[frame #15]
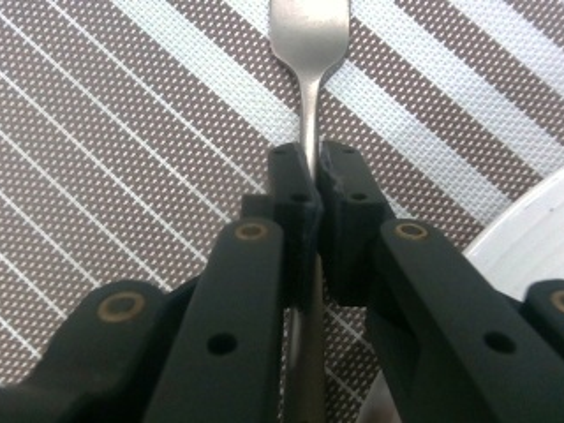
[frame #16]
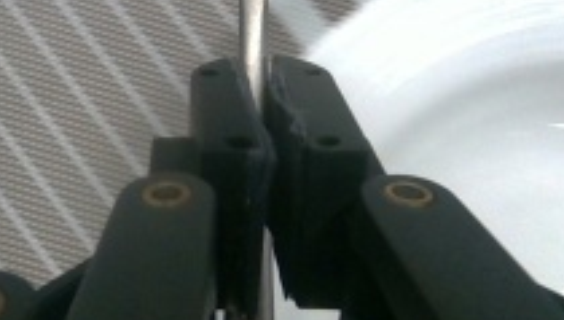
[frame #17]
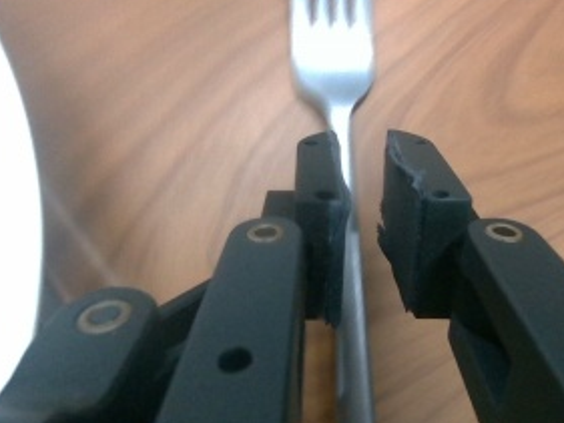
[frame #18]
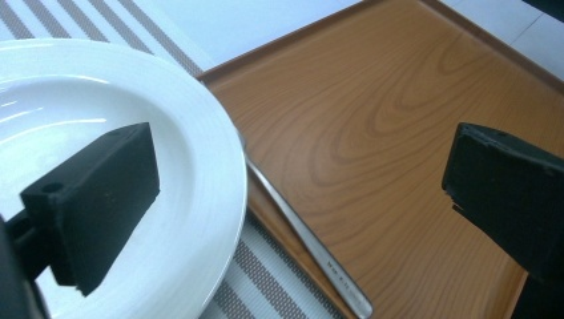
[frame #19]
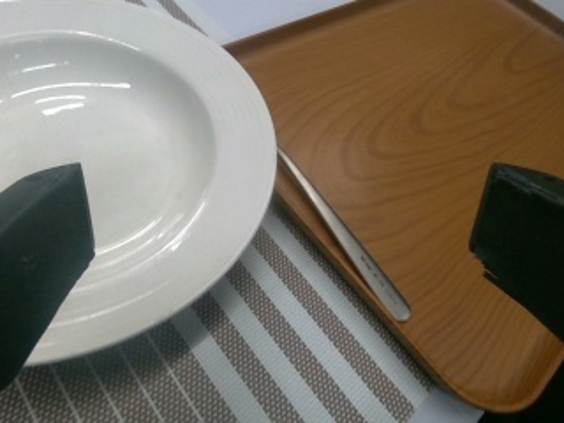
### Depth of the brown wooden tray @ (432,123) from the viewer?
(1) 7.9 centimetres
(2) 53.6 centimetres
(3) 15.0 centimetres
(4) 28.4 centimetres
4

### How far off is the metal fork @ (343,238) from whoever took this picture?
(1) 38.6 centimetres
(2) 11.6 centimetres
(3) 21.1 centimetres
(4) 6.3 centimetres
3

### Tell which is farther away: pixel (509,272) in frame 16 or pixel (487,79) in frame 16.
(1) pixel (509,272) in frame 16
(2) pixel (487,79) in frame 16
2

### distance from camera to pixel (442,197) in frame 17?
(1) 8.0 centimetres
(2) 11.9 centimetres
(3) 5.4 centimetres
1

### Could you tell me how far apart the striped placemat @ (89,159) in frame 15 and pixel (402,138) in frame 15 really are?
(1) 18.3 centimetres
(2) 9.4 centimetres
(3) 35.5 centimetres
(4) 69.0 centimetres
2

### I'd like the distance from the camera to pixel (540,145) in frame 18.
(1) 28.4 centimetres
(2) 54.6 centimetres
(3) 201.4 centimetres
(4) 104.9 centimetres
1

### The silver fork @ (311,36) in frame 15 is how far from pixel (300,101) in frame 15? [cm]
1.8 centimetres

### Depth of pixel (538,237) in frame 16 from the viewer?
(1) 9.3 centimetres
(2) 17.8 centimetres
2

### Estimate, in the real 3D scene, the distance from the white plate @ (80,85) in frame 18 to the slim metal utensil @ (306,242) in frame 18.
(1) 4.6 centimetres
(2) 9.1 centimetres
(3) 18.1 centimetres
3

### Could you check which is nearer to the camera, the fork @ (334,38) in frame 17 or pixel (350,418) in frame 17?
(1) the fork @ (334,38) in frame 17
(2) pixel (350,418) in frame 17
2

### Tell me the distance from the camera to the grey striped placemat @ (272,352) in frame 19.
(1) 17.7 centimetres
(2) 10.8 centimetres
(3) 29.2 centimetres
1

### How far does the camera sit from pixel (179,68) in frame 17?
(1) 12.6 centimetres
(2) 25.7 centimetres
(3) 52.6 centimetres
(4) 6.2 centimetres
1

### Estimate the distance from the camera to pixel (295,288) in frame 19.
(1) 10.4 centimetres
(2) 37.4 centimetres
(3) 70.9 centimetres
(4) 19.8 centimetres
4

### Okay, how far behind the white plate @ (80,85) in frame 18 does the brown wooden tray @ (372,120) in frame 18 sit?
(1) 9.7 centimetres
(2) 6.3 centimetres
2

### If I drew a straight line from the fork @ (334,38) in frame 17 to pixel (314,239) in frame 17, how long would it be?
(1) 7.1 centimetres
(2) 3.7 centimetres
1

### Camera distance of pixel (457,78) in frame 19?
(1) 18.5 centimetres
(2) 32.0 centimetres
2

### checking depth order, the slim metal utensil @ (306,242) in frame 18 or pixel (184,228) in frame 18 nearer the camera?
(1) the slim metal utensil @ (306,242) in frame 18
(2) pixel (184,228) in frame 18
2

